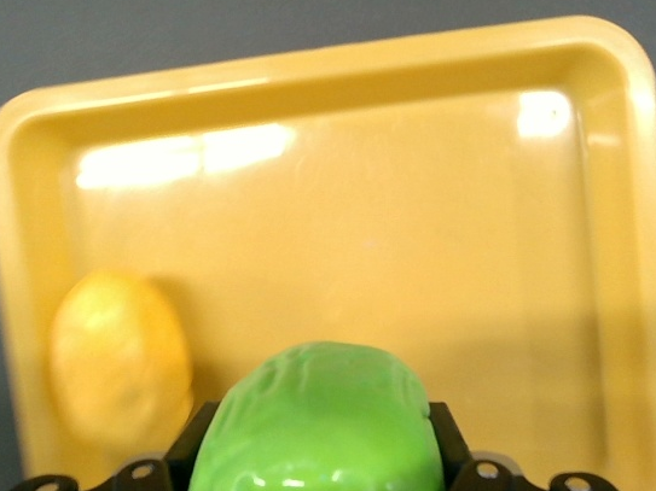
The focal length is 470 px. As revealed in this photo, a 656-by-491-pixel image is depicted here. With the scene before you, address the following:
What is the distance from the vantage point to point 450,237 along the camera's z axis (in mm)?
248

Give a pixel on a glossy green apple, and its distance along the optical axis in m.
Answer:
[311, 444], 0.102 m

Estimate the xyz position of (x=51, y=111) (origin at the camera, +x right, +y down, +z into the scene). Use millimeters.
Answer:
(-134, -65, 233)

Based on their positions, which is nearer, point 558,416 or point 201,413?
point 201,413

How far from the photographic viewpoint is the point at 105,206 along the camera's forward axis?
0.26m

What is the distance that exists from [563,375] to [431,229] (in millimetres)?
107

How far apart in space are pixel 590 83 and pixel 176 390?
0.835 feet

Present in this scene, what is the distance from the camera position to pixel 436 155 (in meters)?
0.25

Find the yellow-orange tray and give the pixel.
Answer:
(610, 273)

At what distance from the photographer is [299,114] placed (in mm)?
251

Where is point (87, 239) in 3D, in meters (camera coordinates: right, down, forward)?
(-0.132, -0.003, 0.262)

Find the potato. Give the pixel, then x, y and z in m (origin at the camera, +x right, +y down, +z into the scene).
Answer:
(116,356), at (-0.097, 0.051, 0.216)

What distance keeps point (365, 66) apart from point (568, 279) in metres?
0.15

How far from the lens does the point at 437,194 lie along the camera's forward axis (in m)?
0.25

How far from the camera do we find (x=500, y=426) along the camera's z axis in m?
0.25

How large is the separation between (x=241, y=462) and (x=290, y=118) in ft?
0.62

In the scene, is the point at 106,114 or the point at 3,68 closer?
the point at 106,114

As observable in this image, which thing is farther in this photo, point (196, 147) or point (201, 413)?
point (196, 147)

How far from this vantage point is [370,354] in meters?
0.14

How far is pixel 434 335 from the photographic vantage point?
0.25 metres
